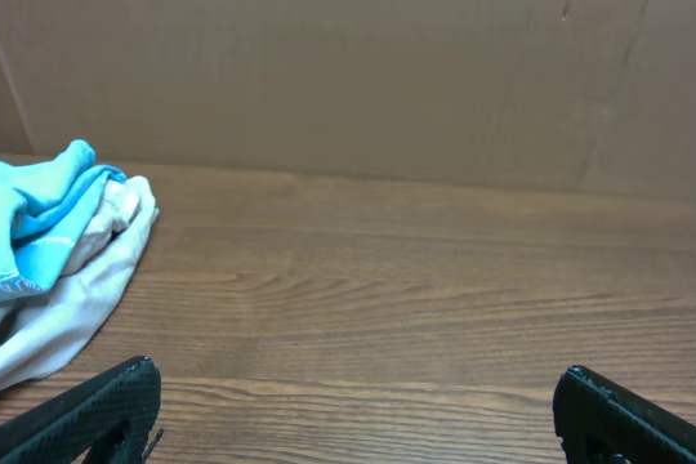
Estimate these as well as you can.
Hey, is the cloth @ (14, 339) within 20in of your fingertips right now? Yes or no?
yes

